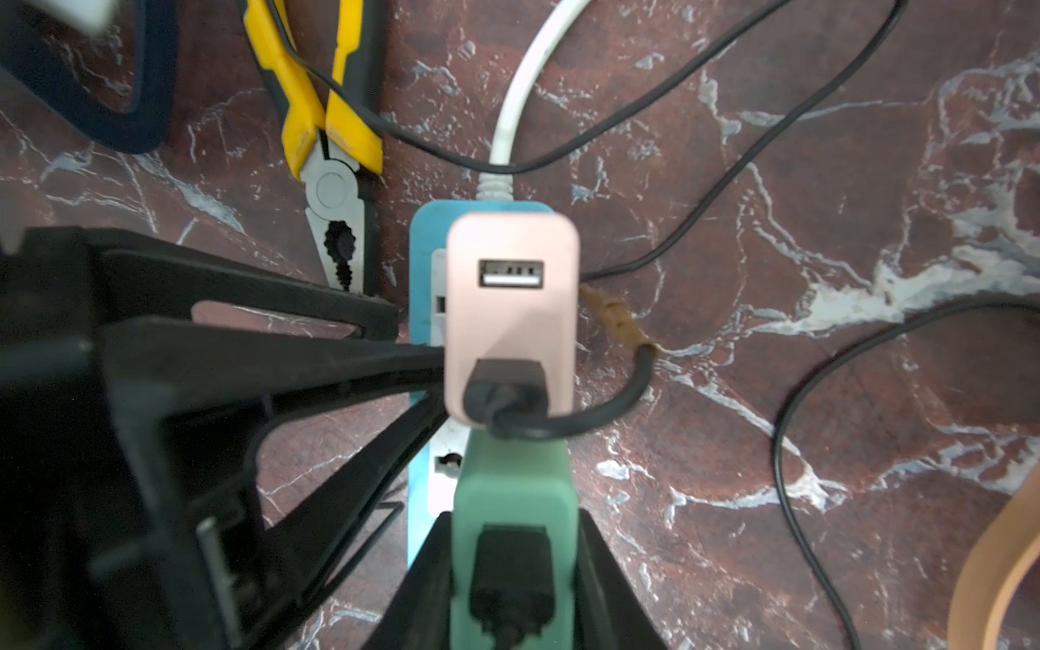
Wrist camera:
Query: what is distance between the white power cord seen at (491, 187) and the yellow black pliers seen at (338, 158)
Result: 57 mm
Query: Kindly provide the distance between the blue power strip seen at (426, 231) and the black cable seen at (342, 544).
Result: 91 mm
